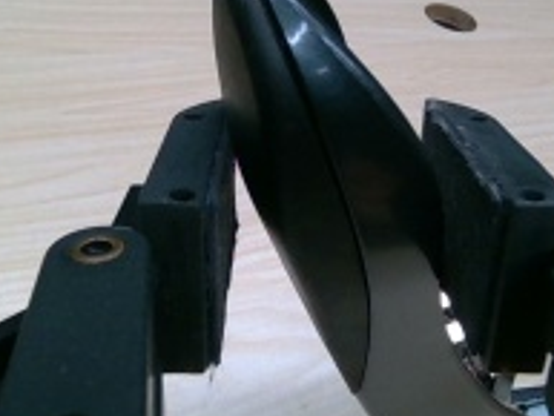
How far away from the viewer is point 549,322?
0.259ft

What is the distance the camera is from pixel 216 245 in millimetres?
81

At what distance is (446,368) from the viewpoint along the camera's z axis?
4.36 inches

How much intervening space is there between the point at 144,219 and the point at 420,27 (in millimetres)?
500

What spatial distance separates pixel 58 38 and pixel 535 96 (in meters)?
0.36

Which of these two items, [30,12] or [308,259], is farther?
[30,12]

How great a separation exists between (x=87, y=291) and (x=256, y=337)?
0.23 meters

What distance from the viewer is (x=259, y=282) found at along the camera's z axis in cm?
31.4

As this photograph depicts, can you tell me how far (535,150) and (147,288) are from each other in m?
0.42

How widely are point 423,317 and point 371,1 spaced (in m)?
0.49

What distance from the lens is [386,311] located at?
0.315 ft

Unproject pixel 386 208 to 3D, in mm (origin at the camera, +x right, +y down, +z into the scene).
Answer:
(15, 0, 86)

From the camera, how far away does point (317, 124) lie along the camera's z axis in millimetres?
80

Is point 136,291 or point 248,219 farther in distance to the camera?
point 248,219

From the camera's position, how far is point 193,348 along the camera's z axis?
0.277 feet

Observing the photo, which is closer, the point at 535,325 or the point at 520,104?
the point at 535,325

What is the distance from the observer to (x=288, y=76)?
80 mm

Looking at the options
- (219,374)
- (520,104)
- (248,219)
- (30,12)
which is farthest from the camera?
(520,104)

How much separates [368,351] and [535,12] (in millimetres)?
591

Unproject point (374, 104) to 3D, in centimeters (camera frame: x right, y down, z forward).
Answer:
(1.3, -1.4, 8.1)

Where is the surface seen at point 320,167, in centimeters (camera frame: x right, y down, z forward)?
(0.6, -0.5, 8.2)

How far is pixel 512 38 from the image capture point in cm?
54.8

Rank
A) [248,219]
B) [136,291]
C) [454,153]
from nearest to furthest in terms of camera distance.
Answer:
[136,291]
[454,153]
[248,219]
